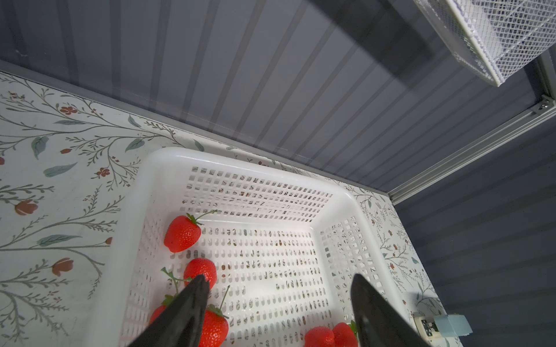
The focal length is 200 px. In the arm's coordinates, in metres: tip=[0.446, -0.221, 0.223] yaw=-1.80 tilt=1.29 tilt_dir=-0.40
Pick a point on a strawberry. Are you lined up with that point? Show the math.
Strawberry: at (182, 236)
Going straight down, the gripper lands at: (185, 334)
Gap right in the image ≈ -0.039 m
Gap up in the image ≈ 0.087 m
Image right, in the arm's axes = (cos(yaw), sin(yaw)) = (cos(-1.80), sin(-1.80)) = (-0.227, -0.974)
Image up, in the arm's axes = (-sin(yaw), cos(yaw)) = (0.974, -0.227)
Move = gap right × image right + gap up × image up = -0.039 × (-0.227, -0.974) + 0.087 × (0.974, -0.227) = (0.094, 0.018) m
Target = tip + move = (0.446, -0.221) + (0.094, 0.018) = (0.540, -0.203) m
Length of the move = √(0.094² + 0.018²) = 0.096 m
Lined up (within 0.02 m)? 0.096 ≥ 0.02, so no
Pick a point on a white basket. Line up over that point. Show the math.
White basket: at (288, 241)
Going straight down, the gripper lands at: (185, 334)
Gap right in the image ≈ 0.141 m
Gap up in the image ≈ 0.138 m
Image right, in the arm's axes = (cos(yaw), sin(yaw)) = (cos(-1.80), sin(-1.80)) = (-0.227, -0.974)
Image up, in the arm's axes = (-sin(yaw), cos(yaw)) = (0.974, -0.227)
Move = gap right × image right + gap up × image up = 0.141 × (-0.227, -0.974) + 0.138 × (0.974, -0.227) = (0.102, -0.169) m
Target = tip + move = (0.446, -0.221) + (0.102, -0.169) = (0.548, -0.390) m
Length of the move = √(0.102² + (-0.169)²) = 0.197 m
Lined up before moving (within 0.02 m)? 0.197 ≥ 0.02, so no
